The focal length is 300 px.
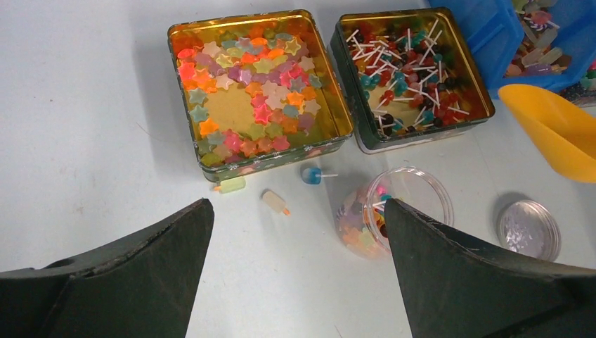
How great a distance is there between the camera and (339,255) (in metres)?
0.34

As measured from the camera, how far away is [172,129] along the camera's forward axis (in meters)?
0.35

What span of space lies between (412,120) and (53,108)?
43.1 centimetres

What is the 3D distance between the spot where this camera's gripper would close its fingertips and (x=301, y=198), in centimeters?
20.5

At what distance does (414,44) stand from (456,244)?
1.372 feet

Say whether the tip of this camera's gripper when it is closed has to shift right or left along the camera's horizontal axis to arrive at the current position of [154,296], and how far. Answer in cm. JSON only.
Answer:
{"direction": "left", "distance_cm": 4.2}

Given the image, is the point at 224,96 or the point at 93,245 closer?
the point at 93,245

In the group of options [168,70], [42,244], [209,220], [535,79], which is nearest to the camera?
[209,220]

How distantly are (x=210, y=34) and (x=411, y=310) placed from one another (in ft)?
1.16

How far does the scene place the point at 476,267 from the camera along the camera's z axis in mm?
70

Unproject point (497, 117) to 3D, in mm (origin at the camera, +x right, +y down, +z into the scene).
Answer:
(294, -77, 445)

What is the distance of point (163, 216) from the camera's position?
32.0 centimetres

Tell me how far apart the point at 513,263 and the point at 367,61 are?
38.0cm

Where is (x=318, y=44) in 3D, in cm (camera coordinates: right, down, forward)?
(2.2, -15.2, 36.6)

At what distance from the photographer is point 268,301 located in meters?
0.32

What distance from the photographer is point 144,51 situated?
1.207 feet

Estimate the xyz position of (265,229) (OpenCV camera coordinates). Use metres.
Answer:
(-0.039, 0.067, 0.336)

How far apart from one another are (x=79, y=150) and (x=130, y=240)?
298 millimetres

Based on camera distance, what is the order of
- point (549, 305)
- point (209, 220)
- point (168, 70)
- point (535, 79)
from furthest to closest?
1. point (535, 79)
2. point (168, 70)
3. point (209, 220)
4. point (549, 305)

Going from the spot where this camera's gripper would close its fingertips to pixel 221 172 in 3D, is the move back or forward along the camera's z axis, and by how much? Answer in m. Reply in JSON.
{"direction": "forward", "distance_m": 0.158}

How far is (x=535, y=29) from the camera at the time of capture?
0.43 meters

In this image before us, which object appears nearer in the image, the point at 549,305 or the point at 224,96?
the point at 549,305

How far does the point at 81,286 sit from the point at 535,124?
0.33 meters

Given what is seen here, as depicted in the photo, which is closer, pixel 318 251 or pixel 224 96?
pixel 318 251

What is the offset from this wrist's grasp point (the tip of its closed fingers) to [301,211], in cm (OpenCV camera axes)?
(0.4, 3.1, 20.0)

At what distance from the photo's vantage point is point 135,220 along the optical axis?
0.31 m

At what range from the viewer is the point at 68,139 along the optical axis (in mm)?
323
